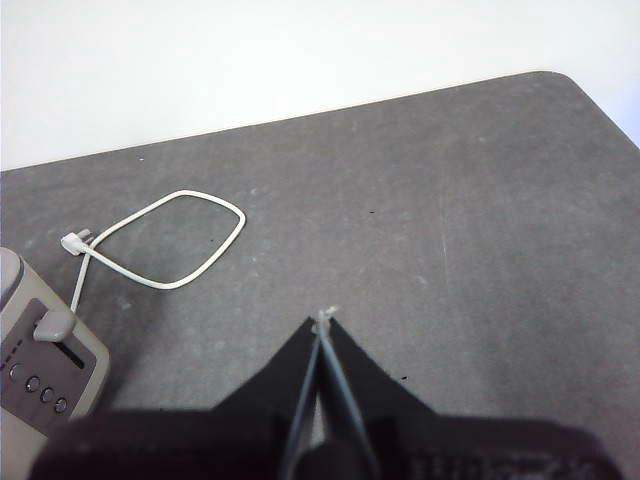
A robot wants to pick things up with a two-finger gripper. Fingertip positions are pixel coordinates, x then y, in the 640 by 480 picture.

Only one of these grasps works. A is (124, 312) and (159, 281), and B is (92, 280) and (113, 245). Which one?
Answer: B

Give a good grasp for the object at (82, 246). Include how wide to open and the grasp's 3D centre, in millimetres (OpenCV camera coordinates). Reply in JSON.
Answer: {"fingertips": [[97, 271], [115, 258]], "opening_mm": 28, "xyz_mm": [-297, 35, 608]}

